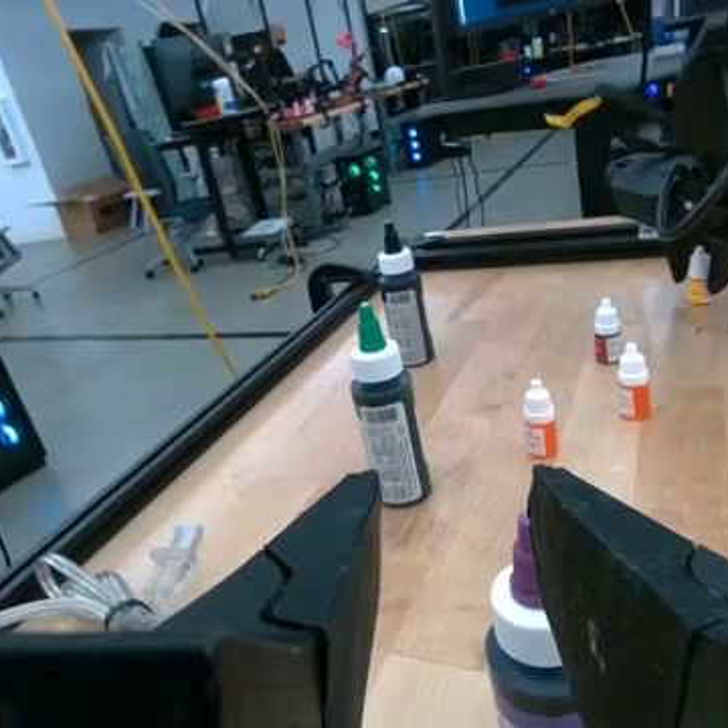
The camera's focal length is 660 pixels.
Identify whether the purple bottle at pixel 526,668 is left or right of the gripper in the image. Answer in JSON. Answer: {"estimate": "right"}
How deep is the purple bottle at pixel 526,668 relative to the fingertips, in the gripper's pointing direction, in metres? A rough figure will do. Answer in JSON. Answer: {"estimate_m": 0.07}
